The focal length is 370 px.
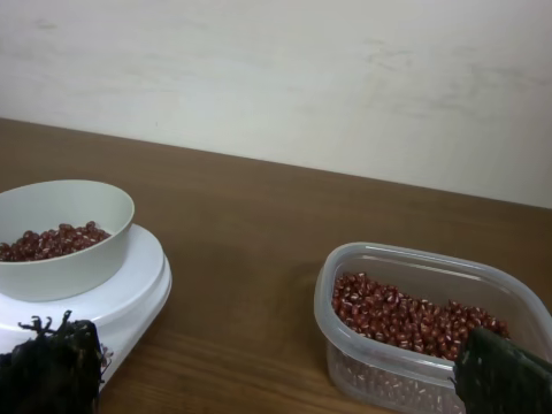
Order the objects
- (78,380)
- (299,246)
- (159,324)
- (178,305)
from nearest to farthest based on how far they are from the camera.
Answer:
(78,380), (159,324), (178,305), (299,246)

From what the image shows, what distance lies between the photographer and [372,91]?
0.554m

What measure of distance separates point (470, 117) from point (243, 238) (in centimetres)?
38.1

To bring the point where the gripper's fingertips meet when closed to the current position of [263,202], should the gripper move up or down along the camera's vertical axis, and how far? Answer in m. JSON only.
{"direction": "up", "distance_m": 0.040}

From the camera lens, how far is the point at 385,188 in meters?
0.588

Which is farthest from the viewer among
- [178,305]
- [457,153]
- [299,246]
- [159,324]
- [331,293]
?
[457,153]

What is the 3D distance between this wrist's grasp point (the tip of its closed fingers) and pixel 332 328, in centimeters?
14.5

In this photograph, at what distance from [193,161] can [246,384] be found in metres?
0.413

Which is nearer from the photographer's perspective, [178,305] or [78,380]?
[78,380]

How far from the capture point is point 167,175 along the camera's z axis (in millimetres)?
563

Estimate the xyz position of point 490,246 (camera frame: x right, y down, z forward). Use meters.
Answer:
(0.272, 0.050, 0.464)

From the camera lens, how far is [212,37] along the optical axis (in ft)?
1.864

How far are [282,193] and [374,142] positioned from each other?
0.174 m

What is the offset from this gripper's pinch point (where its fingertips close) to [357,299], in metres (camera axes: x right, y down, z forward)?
(0.059, 0.035, 0.183)

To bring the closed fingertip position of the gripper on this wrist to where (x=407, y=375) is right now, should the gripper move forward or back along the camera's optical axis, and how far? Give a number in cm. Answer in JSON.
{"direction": "forward", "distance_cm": 11.9}

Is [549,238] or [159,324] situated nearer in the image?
[159,324]

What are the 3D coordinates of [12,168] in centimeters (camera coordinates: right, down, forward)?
(-37.7, -5.5, 53.8)

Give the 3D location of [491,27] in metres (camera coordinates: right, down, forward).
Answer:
(0.287, -0.240, 0.485)

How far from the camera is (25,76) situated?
66.4 centimetres

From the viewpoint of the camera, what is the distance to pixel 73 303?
0.895 ft

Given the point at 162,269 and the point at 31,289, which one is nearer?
the point at 31,289

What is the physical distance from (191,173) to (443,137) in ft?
1.273

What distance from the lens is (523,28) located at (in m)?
0.478

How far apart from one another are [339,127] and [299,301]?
32.9 cm

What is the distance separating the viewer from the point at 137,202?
1.589ft

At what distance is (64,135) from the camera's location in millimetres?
664

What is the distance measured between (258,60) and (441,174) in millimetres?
337
